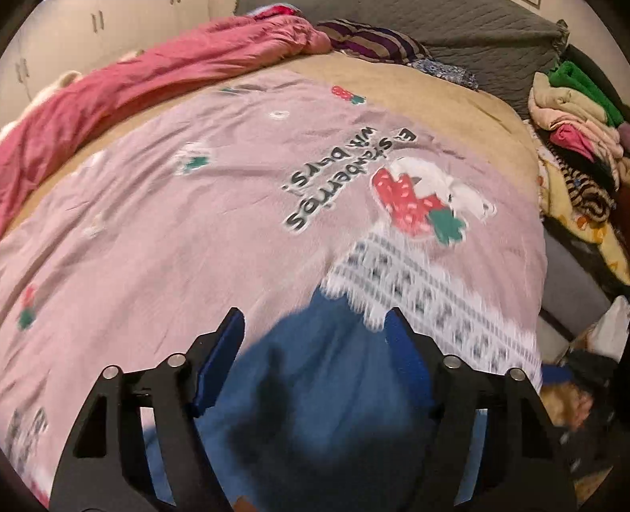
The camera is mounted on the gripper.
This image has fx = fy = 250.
The camera is separated from the spot at (x=218, y=63) by 18.8 inches.
The distance separating the spot at (x=272, y=311) and the spot at (x=376, y=325) is roughly 2.9 inches.
The z-distance from the camera to the spot at (x=478, y=226) is 8.1 inches.
A string stretched from the spot at (x=478, y=226) to the spot at (x=198, y=183) would measure 11.6 inches.
